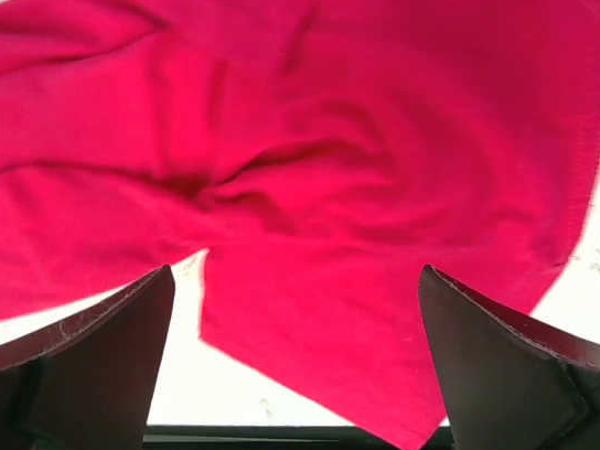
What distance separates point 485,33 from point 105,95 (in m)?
0.222

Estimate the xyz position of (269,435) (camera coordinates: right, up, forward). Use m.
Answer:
(-0.026, -0.178, 0.365)

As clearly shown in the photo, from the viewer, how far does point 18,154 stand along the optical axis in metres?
0.321

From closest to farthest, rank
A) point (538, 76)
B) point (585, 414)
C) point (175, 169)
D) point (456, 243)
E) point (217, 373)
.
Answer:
1. point (585, 414)
2. point (538, 76)
3. point (456, 243)
4. point (175, 169)
5. point (217, 373)

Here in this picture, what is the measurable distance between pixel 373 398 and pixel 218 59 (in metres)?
0.245

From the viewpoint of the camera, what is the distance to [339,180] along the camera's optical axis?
244 millimetres

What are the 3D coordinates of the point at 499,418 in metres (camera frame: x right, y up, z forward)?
(0.042, -0.041, 0.091)

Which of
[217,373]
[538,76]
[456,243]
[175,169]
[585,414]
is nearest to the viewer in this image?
[585,414]

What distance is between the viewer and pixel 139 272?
1.076 feet

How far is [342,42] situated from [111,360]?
17.8 cm

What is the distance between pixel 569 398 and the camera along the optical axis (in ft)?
0.219

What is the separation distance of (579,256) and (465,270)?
0.184 ft

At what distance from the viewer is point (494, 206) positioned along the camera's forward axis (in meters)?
0.222

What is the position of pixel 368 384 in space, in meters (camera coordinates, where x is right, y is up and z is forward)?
(0.048, -0.111, 0.301)

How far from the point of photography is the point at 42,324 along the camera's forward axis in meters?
0.409

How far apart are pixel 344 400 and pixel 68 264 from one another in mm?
247

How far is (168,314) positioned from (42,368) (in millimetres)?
70

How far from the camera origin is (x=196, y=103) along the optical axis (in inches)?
9.93

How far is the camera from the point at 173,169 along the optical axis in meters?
0.277

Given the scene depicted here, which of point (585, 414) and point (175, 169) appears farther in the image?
point (175, 169)

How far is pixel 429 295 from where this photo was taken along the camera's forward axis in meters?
0.139

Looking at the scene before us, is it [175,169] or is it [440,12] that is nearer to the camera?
[440,12]

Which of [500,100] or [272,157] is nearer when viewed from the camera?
[500,100]
